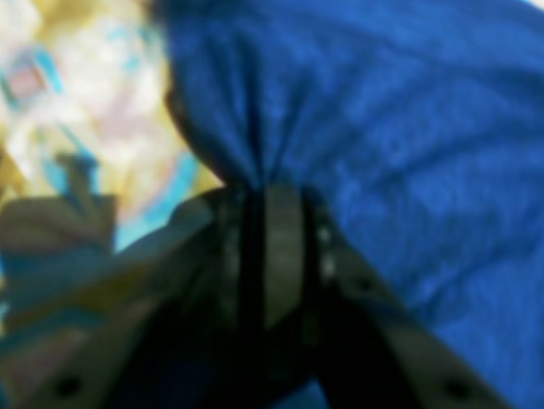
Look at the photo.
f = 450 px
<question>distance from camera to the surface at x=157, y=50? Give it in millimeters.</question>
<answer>about 115 mm</answer>
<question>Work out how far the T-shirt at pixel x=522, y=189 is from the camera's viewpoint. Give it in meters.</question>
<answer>about 0.132 m</answer>
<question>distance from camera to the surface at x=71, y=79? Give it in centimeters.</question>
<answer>about 11.1 cm</answer>
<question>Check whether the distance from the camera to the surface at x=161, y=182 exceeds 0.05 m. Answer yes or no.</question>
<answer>yes</answer>
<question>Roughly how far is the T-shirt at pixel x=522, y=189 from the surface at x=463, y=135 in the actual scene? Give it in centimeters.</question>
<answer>about 2.4 cm</answer>
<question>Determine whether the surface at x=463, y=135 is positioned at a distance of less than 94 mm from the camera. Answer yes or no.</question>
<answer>no</answer>
